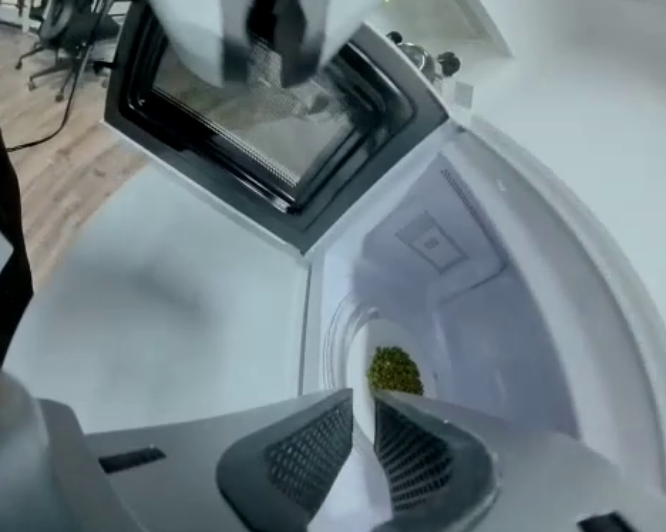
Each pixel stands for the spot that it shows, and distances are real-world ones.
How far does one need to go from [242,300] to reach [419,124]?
24.7 centimetres

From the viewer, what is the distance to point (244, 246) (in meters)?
0.26

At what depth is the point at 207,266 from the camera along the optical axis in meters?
0.22

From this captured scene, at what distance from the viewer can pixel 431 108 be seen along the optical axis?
6.35 inches

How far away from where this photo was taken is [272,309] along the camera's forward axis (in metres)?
0.24

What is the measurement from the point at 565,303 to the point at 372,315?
20.5 cm

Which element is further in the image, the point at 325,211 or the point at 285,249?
the point at 285,249

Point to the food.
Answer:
(394, 370)

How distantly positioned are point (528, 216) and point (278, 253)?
270 mm

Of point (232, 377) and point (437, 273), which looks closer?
point (232, 377)

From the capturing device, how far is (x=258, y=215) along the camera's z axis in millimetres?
267

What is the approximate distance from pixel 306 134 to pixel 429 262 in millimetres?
250

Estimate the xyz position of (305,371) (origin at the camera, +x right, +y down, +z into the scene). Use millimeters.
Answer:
(-30, 105, 200)

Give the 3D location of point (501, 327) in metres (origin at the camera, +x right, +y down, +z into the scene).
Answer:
(0.286, 0.102, 0.287)

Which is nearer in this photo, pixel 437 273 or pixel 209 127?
pixel 209 127

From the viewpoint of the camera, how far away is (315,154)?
0.22 m

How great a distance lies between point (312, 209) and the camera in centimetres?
25.5

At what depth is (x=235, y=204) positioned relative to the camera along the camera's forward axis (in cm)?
25.9
